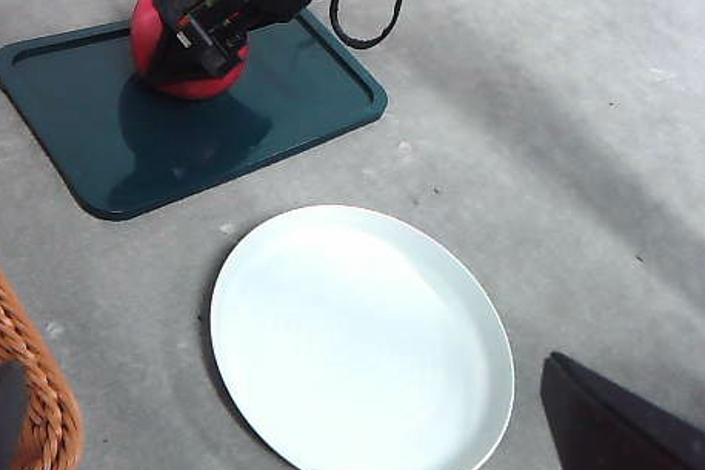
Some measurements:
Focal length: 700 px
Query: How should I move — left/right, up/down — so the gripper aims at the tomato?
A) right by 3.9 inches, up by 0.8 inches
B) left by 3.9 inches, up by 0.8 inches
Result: B
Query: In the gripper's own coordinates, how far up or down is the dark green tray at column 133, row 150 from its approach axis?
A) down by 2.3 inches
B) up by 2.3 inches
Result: A
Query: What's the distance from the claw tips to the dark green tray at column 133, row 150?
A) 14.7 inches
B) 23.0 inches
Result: A
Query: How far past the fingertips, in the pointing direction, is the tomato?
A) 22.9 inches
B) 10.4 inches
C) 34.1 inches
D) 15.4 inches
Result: D
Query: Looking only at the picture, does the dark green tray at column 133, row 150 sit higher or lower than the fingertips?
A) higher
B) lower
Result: A
